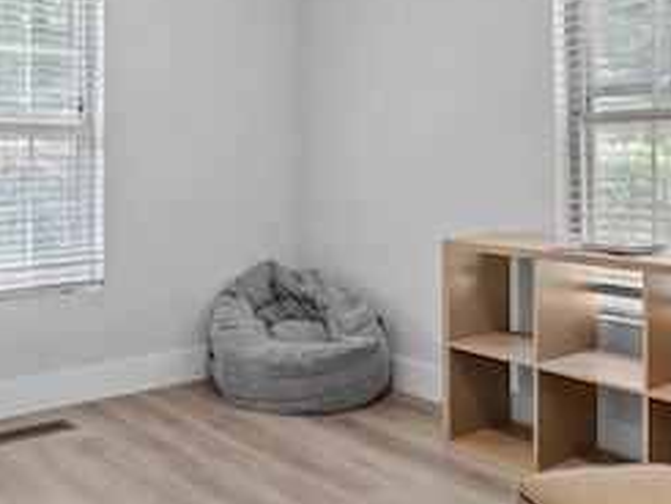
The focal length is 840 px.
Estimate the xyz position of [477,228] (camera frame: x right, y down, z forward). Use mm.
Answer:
(592, -111, 3688)

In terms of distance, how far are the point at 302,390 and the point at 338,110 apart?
1.47 metres

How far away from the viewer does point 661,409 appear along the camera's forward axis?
2853 millimetres

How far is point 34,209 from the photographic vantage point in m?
3.61

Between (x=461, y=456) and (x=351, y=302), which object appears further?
(x=351, y=302)

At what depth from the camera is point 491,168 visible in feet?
11.8

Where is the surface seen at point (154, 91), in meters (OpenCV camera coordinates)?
(-0.88, -0.78, 3.95)

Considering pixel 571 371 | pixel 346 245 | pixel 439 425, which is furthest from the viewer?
pixel 346 245

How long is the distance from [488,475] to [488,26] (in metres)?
1.78

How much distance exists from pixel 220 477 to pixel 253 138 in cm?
196

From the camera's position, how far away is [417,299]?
158 inches

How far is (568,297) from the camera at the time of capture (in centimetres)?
322

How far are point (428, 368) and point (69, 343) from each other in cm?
164

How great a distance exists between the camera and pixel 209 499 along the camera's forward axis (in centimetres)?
281

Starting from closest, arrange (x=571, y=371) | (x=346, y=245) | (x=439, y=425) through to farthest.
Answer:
(x=571, y=371), (x=439, y=425), (x=346, y=245)

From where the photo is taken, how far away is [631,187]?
3.25 meters

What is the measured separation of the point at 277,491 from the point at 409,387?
4.23 ft

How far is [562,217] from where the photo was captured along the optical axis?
339 centimetres

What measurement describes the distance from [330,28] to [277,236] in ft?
3.74

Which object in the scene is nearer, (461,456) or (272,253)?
(461,456)

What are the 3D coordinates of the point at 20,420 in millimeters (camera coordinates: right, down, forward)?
(-1347, 713, 3517)

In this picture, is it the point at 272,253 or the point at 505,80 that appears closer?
the point at 505,80

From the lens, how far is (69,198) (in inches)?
147
